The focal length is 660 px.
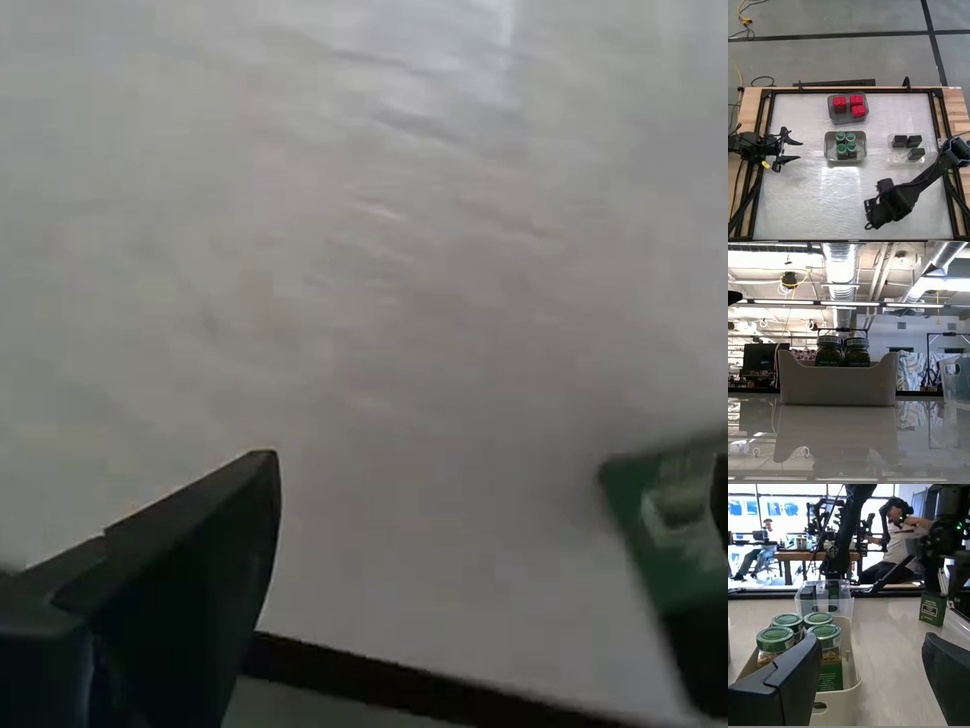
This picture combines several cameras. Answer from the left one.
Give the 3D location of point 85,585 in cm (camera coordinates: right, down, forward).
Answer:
(-2.6, 2.1, 6.5)

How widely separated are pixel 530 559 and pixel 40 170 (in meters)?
0.204

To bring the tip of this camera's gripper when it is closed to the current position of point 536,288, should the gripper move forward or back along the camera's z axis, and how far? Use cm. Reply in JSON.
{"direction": "forward", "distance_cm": 9.1}

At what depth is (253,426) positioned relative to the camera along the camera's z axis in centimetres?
22.6

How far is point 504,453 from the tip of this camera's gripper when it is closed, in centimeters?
11.1

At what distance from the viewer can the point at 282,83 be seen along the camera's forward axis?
19.5 cm

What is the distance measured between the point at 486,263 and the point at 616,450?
75 mm

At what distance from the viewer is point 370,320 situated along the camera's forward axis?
21.0 cm

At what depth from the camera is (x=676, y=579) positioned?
6.53 inches

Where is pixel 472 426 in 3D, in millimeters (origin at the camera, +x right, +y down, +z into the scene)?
(36, 20, 214)

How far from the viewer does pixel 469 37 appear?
182 mm

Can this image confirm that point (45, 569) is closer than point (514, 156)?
Yes

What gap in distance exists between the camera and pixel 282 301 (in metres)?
0.213

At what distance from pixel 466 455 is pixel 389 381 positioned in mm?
36

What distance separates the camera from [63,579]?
6.7 centimetres

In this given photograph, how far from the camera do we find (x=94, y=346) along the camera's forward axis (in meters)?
0.228

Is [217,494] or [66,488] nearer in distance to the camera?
[217,494]

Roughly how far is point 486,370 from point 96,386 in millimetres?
132

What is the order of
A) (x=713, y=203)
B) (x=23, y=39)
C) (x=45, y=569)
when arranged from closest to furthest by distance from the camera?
(x=45, y=569) < (x=713, y=203) < (x=23, y=39)

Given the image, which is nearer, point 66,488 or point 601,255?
point 601,255

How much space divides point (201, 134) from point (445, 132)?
7.3 centimetres

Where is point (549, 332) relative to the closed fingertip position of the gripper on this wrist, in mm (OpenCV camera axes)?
(36, -29, 94)

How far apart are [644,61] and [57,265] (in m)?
0.190

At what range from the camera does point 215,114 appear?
0.200m

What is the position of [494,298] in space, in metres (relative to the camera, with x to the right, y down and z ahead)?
(0.041, -0.020, 0.201)

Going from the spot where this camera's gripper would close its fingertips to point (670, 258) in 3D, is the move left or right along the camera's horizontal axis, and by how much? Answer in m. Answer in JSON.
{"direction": "right", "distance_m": 0.070}

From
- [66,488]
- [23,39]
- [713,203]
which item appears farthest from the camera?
[66,488]
